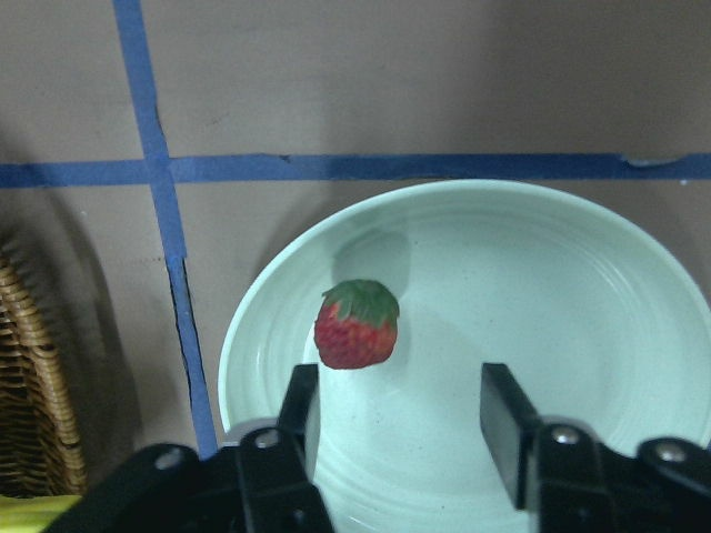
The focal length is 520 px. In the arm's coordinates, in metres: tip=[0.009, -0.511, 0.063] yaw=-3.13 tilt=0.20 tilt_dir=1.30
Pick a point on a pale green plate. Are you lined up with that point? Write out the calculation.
Pale green plate: pixel (524, 277)
Spot straight below the gripper: (403, 316)
Error right in the picture ≈ 0.047 m
Error up in the picture ≈ 0.014 m
Picture right, in the arm's axes = (cos(yaw), sin(yaw)) = (cos(-3.13), sin(-3.13)) = (-1.000, -0.012)
Picture up, in the arm's axes = (-sin(yaw), cos(yaw)) = (0.012, -1.000)
Move = error right × picture right + error up × picture up = 0.047 × (-1.000, -0.012) + 0.014 × (0.012, -1.000) = (-0.047, -0.015) m
New position = tip + move = (0.009, -0.511) + (-0.047, -0.015) = (-0.038, -0.526) m
Distance to move = √((-0.047)² + (-0.015)²) = 0.049 m
Lined up (within 0.02 m)? 0.049 ≥ 0.02, so no
